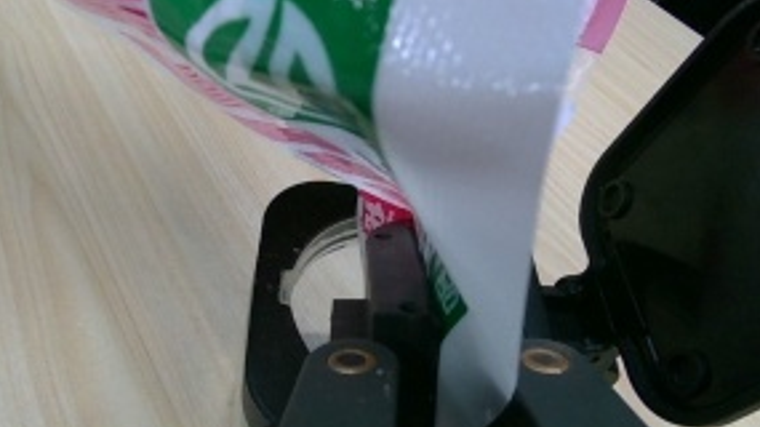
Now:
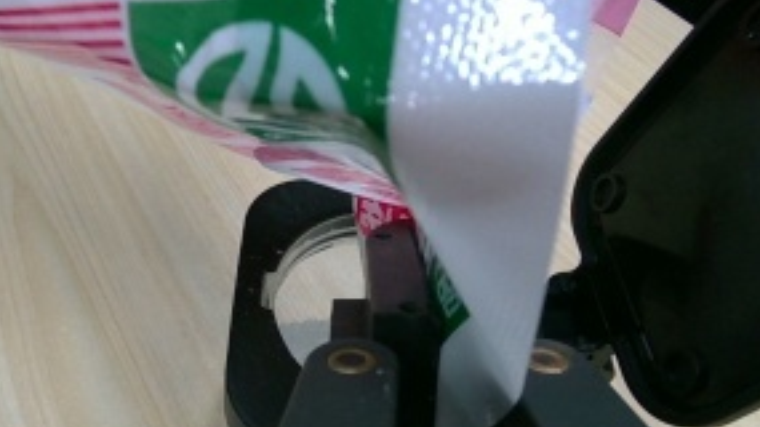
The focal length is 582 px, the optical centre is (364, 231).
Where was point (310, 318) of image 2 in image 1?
[322, 316]
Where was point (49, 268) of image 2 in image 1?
[66, 263]
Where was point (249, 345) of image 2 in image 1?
[268, 340]
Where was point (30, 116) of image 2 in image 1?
[48, 113]
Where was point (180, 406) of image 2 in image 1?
[192, 401]
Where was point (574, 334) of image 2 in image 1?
[581, 336]
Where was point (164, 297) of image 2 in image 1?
[177, 293]
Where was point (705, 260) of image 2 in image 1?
[710, 265]
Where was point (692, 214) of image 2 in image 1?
[698, 221]
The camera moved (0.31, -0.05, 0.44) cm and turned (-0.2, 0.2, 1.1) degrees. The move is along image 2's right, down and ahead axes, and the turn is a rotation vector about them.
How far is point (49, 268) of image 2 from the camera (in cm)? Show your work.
Match in image 1: (66, 263)
Lens distortion: small
Corrected for the turn = (66, 263) rotated by (0.2, -0.2, -1.1) degrees = (64, 267)
Parallax in x = 64 - 49 = 15 px
Pixels from centre = 64 - 364 = -300 px
Depth = (focal length × move right - pixels from centre × move ahead) / parallax = (582 × 0.31 - (-300) × 0.44) / 15 = (180.42 - (-132)) / 15 = 312.42 / 15 = 20.8 cm
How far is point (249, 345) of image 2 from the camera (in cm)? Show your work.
Match in image 1: (268, 340)
Lens distortion: small
Corrected for the turn = (268, 340) rotated by (0.2, -0.2, -1.1) degrees = (268, 340)
Parallax in x = 268 - 249 = 19 px
Pixels from centre = 268 - 364 = -96 px
Depth = (focal length × move right - pixels from centre × move ahead) / parallax = (582 × 0.31 - (-96) × 0.44) / 19 = (180.42 - (-42.24)) / 19 = 222.66 / 19 = 11.7 cm
